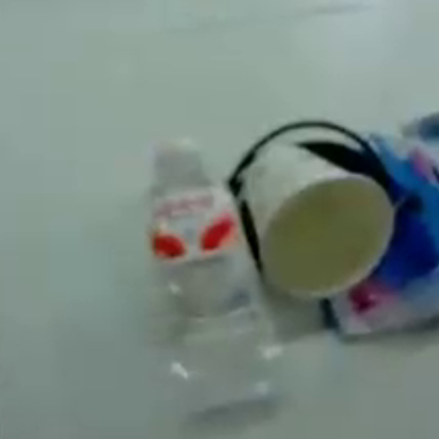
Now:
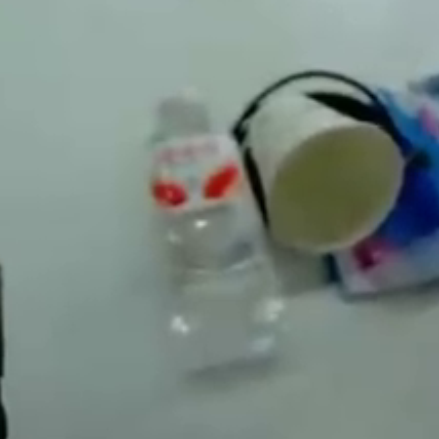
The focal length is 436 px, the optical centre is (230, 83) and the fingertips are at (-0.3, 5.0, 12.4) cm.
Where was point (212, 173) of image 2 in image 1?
[208, 225]
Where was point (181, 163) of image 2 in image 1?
[178, 216]
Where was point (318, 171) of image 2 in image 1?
[311, 222]
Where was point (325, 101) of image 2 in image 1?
[317, 151]
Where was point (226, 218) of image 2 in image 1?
[223, 268]
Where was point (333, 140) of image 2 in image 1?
[325, 191]
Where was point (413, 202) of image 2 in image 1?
[406, 245]
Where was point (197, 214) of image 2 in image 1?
[195, 265]
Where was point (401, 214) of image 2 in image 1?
[394, 258]
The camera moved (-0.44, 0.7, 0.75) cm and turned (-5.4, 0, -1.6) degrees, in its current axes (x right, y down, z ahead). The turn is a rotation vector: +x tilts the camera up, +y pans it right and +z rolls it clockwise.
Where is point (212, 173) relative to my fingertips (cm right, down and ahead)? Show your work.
In image 1: (208, 225)
Lens distortion: small
With the camera's turn undone = (208, 225) rotated by (5.4, 0, 1.6) degrees = (205, 180)
Parallax in x = 205 - 212 = -7 px, too small to triangulate
Estimated depth ≈ 21.2 cm
Right of the camera = (x - centre x) · depth / focal length = (212 - 230) · 21.2 / 436 = -0.9 cm
Down from the camera = (y - centre y) · depth / focal length = (173 - 83) · 21.2 / 436 = 4.4 cm
Offset = (right, down, depth) - fingertips = (-0.9, 4.4, 21.2) - (-0.3, 5.0, 12.4) = (-0.6, -0.6, 8.8) cm
Between the fingers? no
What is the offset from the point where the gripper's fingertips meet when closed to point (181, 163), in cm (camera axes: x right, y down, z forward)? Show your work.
In image 1: (178, 216)
Lens distortion: small
With the camera's turn undone = (178, 216) rotated by (5.4, 0, 1.6) degrees = (176, 171)
Parallax in y = 171 - 163 = 8 px, too small to triangulate
Estimated depth ≈ 21.9 cm
Right of the camera = (x - centre x) · depth / focal length = (181 - 230) · 21.9 / 436 = -2.5 cm
Down from the camera = (y - centre y) · depth / focal length = (163 - 83) · 21.9 / 436 = 4.0 cm
Offset = (right, down, depth) - fingertips = (-2.5, 4.0, 21.9) - (-0.3, 5.0, 12.4) = (-2.2, -1.0, 9.5) cm
Between the fingers? no
